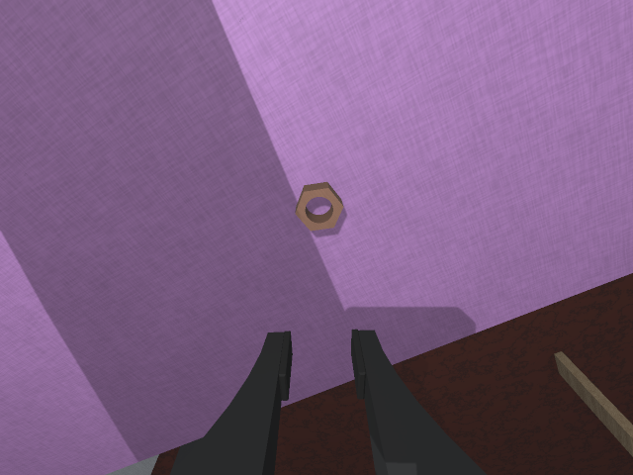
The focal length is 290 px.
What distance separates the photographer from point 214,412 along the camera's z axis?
281 millimetres

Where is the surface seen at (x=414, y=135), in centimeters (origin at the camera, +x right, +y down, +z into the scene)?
(5.8, -6.0, 17.2)

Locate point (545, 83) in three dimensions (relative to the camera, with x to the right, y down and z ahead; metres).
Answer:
(0.125, -0.084, 0.161)

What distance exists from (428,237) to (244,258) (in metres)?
0.13

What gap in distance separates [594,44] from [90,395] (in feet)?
1.45

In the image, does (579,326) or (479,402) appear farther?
(479,402)

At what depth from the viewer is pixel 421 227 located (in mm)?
198

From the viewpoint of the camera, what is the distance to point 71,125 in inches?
6.54

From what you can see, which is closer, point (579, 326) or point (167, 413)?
point (167, 413)

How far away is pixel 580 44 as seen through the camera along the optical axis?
0.15 m

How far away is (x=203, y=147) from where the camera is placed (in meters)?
0.17

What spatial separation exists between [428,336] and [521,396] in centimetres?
205.3

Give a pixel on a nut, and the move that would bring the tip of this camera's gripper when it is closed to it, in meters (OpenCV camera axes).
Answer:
[323, 218], offset (0.003, -0.050, 0.080)

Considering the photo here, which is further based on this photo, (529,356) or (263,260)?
(529,356)

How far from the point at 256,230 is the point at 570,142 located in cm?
19.9

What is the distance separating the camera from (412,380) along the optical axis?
1658 mm

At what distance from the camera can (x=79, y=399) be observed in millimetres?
269

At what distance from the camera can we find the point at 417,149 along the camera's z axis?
0.18 metres
